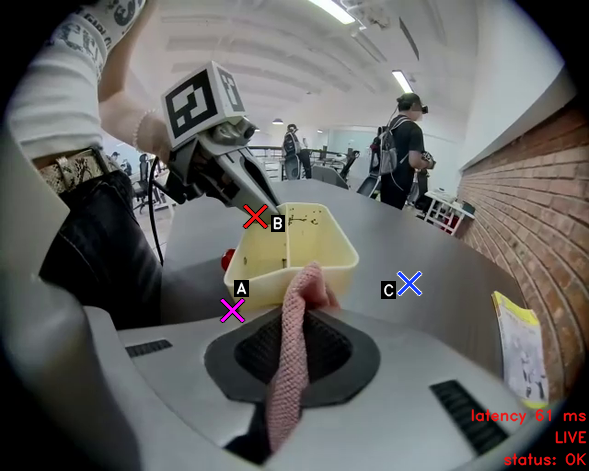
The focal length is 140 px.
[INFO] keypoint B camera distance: 159 mm
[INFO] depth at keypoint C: 202 mm
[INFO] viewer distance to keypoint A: 153 mm
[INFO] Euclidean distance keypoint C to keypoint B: 280 mm
